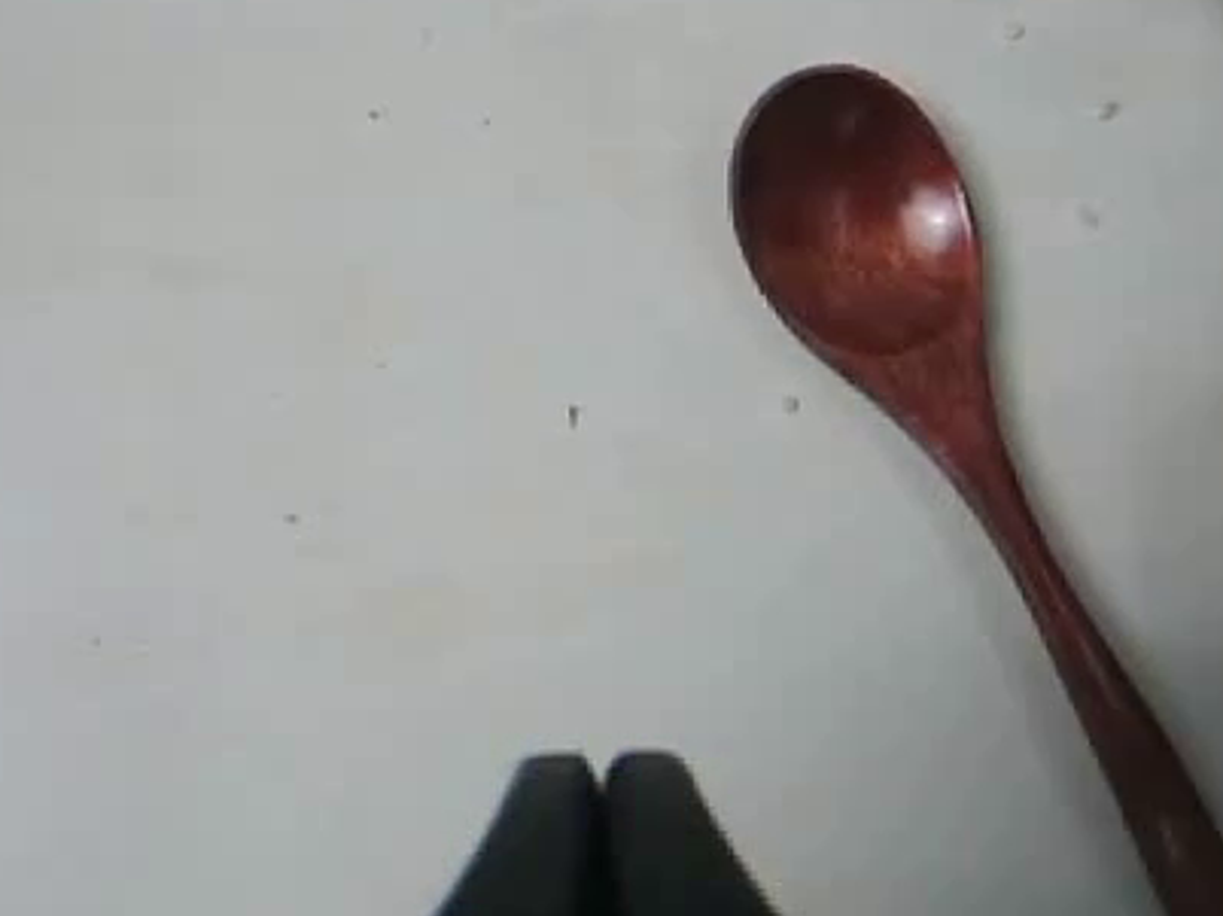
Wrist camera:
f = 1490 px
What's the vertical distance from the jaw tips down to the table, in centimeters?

12.3

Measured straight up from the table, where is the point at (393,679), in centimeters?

0.0

